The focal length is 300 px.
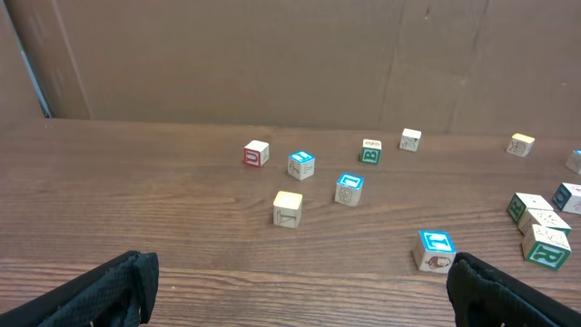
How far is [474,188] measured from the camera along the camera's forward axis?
1.438 ft

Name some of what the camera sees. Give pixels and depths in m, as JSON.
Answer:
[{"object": "brown cardboard wall", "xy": [271, 63], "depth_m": 0.573}, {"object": "blue-faced cube", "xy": [436, 252], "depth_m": 0.291}]

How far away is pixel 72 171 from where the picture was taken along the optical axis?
0.448 meters

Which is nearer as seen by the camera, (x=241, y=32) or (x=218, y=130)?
(x=241, y=32)

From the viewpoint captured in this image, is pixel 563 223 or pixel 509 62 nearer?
pixel 563 223

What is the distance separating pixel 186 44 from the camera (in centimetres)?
57.0

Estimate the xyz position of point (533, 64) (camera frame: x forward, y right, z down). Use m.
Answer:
(0.551, 0.457, -0.188)

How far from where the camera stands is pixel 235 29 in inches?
21.60

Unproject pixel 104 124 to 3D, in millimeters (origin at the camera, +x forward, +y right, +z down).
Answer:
(603, -384, -81)

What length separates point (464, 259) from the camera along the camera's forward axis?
0.287 ft

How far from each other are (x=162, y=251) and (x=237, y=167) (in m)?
0.186

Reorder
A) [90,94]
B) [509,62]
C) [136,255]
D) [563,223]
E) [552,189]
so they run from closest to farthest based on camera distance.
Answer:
[136,255], [563,223], [552,189], [509,62], [90,94]

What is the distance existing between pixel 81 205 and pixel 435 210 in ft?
1.521

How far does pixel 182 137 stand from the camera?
1.845 feet

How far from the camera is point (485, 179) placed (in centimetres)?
46.2

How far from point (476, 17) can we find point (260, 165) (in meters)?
0.458

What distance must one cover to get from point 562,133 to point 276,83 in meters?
0.611

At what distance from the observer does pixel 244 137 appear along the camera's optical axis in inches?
22.45
